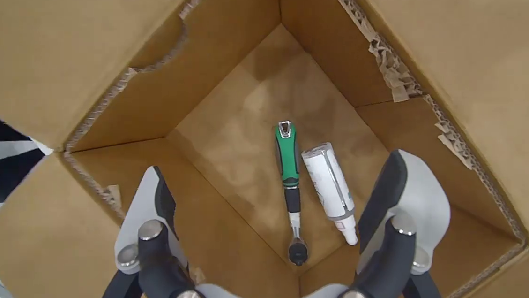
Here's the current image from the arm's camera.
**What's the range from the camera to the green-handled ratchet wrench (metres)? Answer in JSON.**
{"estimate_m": 0.290}

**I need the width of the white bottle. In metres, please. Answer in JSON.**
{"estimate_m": 0.037}

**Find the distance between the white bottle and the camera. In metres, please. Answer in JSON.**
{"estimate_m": 0.273}

